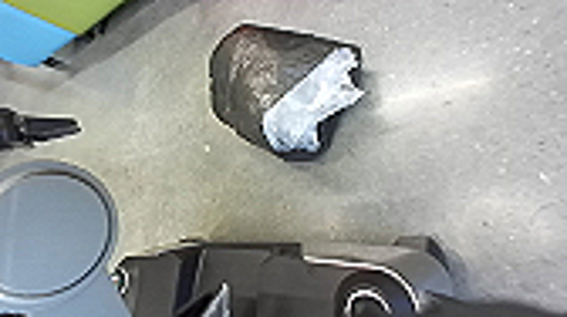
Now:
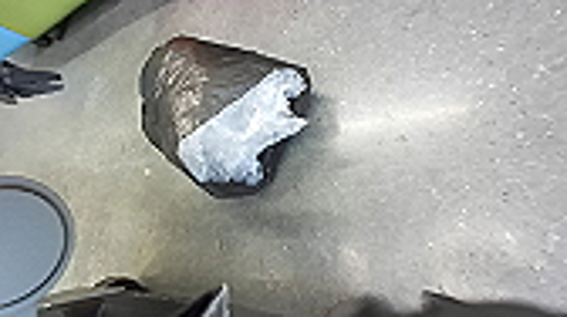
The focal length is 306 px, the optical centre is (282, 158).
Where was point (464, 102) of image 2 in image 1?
[502, 68]
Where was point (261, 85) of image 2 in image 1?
[326, 63]
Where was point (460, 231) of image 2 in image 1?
[502, 176]
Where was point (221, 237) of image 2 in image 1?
[284, 199]
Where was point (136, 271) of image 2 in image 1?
[205, 233]
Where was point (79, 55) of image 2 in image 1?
[123, 48]
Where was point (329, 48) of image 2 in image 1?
[374, 28]
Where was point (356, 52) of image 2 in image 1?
[400, 30]
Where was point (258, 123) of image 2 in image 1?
[323, 96]
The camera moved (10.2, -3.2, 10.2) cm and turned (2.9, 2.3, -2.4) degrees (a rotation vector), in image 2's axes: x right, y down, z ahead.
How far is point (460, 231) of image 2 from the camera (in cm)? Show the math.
Same point in image 1: (502, 176)
Lens distortion: small
With the camera's turn undone = (502, 176) rotated by (-2.9, -2.3, 2.4) degrees = (484, 200)
Shift in y = 200 - 231 = -31 px
Pixels from centre = 200 - 158 = 42 px
Depth = (focal length * move down - pixels from centre * move ahead) / shift = (306 * (-3.2) - 42 * 10.2) / (-31) = (-979.2 - 428.4) / (-31) = -1407.6 / (-31) = 45.4 cm
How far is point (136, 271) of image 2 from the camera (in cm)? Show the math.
Same point in image 1: (205, 233)
Lens distortion: small
With the camera's turn undone = (205, 233) rotated by (-2.9, -2.3, 2.4) degrees = (187, 247)
Shift in x = 187 - 136 = 51 px
Pixels from centre = 187 - 282 = -95 px
Depth = (focal length * move right - pixels from centre * move ahead) / shift = (306 * 10.2 - (-95) * 10.2) / 51 = (3121.2 - (-969)) / 51 = 4090.2 / 51 = 80.2 cm
